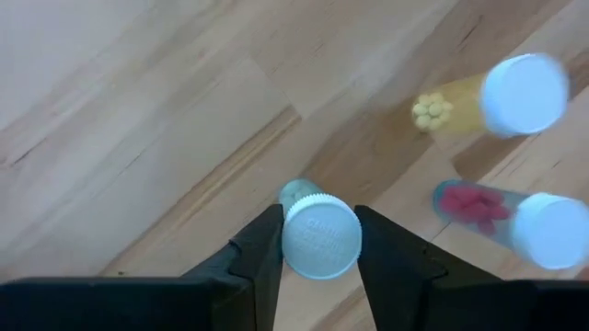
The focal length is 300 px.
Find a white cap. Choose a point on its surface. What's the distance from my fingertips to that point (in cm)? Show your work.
Where the fingertips would meet: pixel (324, 220), depth ≈ 11.0 cm
White cap: pixel (320, 236), depth ≈ 8.5 cm
Forward = object depth − fingertip depth = 8.5 − 11.0 = -2.5 cm
Right of the fingertips ≈ -0.3 cm
Down from the fingertips ≈ 0.1 cm
Distance = √(forward² + right² + down²) = √((-2.5)² + (-0.3)² + 0.1²) = 2.5 cm
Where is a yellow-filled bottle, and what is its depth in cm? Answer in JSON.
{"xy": [515, 92], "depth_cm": 9.5}
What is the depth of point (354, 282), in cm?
16.3
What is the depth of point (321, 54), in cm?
15.0
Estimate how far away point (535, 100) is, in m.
0.096
